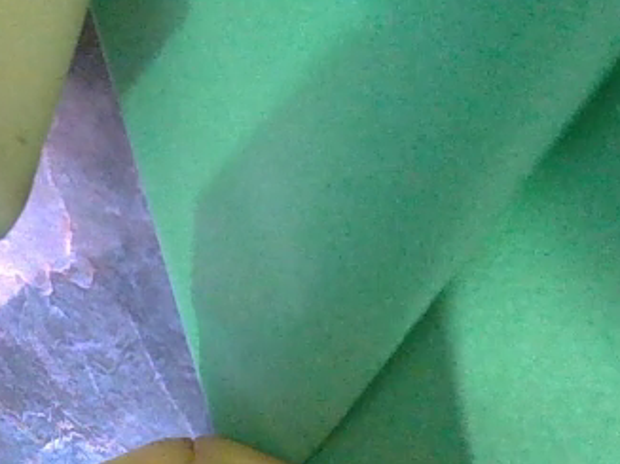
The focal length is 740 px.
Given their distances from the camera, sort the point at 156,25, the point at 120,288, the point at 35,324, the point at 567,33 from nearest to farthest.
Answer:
the point at 567,33, the point at 156,25, the point at 120,288, the point at 35,324

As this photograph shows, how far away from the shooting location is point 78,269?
0.104 meters

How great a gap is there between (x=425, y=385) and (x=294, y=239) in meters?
0.017

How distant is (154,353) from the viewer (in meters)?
0.098

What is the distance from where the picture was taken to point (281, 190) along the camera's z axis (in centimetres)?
6.8

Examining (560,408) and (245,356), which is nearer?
(560,408)

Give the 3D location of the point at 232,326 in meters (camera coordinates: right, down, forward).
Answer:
(-0.009, 0.010, 0.082)

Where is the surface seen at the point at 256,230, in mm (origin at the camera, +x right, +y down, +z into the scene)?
(-5, 0, 73)

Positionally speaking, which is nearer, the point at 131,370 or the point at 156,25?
the point at 156,25

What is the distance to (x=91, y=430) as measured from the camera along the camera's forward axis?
5.08 inches

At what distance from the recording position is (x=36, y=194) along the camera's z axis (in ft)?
0.341

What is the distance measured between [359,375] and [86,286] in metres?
0.050

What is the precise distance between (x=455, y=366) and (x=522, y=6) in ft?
0.098

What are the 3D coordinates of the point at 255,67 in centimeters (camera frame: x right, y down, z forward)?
(-0.5, -1.4, 6.4)

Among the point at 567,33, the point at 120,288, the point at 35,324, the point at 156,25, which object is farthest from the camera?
the point at 35,324

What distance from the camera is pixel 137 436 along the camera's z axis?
11.4 cm

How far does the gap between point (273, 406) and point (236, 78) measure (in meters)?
0.037

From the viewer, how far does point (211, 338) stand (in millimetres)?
86

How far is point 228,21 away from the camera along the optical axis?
0.063 m

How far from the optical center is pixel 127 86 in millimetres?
76
